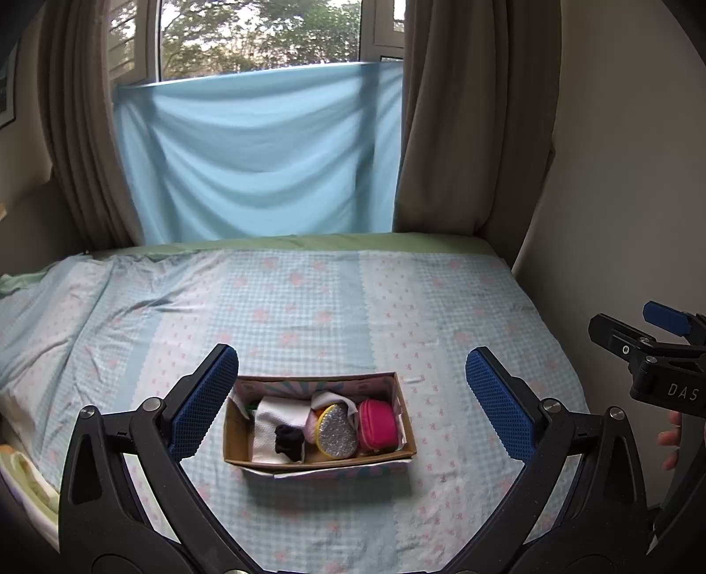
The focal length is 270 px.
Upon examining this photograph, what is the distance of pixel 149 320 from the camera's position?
637 millimetres

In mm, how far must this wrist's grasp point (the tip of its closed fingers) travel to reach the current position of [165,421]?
93

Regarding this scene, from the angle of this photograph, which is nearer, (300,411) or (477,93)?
(300,411)

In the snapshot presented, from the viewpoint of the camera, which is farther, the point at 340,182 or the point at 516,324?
the point at 340,182

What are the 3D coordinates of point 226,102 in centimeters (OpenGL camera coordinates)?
(-49.2, 64.9, -82.1)

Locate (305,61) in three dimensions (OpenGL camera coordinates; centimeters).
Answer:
(-18.3, 78.2, -78.6)

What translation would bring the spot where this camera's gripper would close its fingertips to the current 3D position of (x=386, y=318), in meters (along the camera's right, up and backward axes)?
(0.085, -0.091, -0.572)

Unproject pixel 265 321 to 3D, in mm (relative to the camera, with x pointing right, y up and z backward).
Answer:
(-231, -135, -679)

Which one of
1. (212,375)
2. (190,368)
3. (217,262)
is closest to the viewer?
(212,375)

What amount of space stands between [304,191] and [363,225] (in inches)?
12.52

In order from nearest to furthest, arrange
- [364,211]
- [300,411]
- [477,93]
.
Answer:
[300,411] < [477,93] < [364,211]

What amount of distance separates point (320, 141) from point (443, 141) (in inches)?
18.55

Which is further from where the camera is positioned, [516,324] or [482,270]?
[482,270]

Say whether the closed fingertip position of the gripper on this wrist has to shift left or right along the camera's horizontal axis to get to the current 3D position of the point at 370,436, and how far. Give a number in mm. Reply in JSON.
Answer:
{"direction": "right", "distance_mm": 30}

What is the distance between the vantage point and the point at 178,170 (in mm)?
955

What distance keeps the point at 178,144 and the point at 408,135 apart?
926mm

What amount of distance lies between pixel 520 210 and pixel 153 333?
133.7 cm

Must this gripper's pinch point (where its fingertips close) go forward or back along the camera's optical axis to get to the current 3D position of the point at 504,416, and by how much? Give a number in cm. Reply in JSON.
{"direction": "back", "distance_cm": 5.3}

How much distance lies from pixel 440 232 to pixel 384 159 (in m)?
0.376

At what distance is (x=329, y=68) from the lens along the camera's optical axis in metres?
0.799

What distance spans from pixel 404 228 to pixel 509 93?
26.48 inches

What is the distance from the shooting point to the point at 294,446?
1.273ft

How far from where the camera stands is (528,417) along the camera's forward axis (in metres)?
0.064

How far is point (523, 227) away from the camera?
95.0 cm

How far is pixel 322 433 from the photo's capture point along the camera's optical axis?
40.2 centimetres

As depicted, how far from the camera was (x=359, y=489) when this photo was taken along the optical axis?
0.378 metres

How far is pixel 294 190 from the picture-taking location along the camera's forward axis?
109.8 cm
